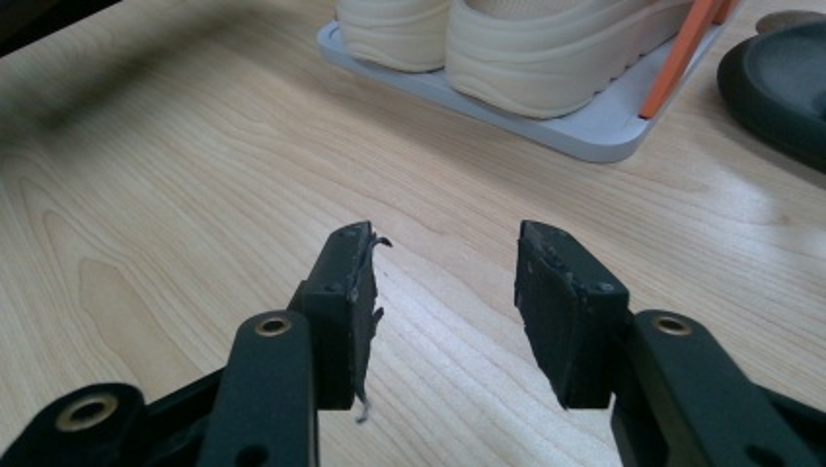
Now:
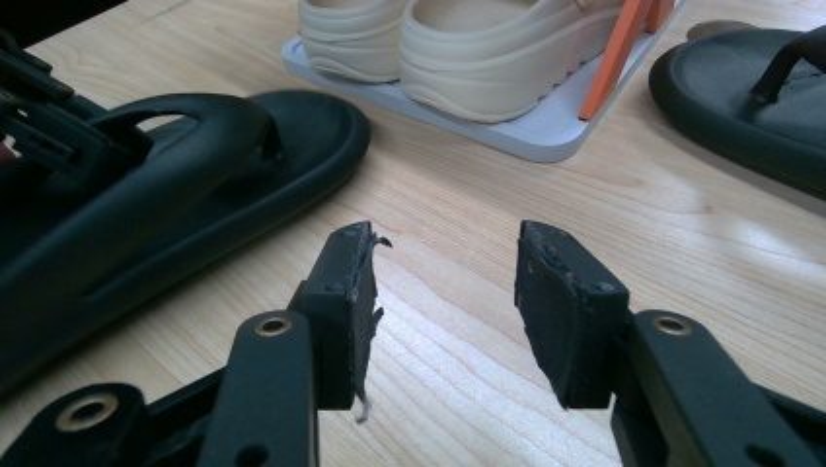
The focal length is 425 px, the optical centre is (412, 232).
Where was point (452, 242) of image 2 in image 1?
[500, 246]
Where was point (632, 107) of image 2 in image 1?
[696, 106]
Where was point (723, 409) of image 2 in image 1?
on the gripper
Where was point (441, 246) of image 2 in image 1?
[487, 249]
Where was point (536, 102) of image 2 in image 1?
[591, 97]
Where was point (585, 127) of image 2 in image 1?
[645, 126]
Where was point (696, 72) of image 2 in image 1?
[773, 68]
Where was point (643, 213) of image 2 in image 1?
[710, 222]
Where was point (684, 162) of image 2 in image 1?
[756, 167]
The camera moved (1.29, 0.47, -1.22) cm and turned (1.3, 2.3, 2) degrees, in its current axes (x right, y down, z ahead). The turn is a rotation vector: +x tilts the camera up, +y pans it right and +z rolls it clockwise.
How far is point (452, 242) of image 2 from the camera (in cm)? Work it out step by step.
Match in image 1: (500, 246)
Lens distortion: small
With the camera's turn undone = (500, 246) rotated by (-1.3, -2.3, -2) degrees = (483, 253)
Shift in x = 483 - 452 = 31 px
Pixels from centre = 483 - 412 = 71 px
Depth = (focal length × move right - pixels from centre × move ahead) / shift = (425 × 1.29 - 71 × (-1.22)) / 31 = (548.25 - (-86.62)) / 31 = 634.87 / 31 = 20.5 cm
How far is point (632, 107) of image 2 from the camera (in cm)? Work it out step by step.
Match in image 1: (696, 106)
Lens distortion: small
With the camera's turn undone = (696, 106) rotated by (-1.3, -2.3, -2) degrees = (666, 110)
Shift in x = 666 - 632 = 34 px
Pixels from centre = 666 - 412 = 254 px
Depth = (focal length × move right - pixels from centre × move ahead) / shift = (425 × 1.29 - 254 × (-1.22)) / 34 = (548.25 - (-309.88)) / 34 = 858.13 / 34 = 25.2 cm
